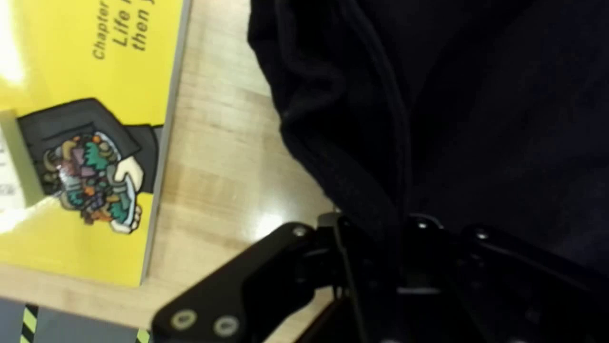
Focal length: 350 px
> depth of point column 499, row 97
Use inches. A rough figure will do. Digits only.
8
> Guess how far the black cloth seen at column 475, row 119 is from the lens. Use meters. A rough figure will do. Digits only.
0.20
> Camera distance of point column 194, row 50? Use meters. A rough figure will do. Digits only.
0.19
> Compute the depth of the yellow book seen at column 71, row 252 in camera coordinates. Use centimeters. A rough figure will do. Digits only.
21
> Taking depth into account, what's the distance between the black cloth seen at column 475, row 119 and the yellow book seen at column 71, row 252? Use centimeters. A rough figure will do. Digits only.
25
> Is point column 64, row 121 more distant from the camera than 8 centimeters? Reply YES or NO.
YES.
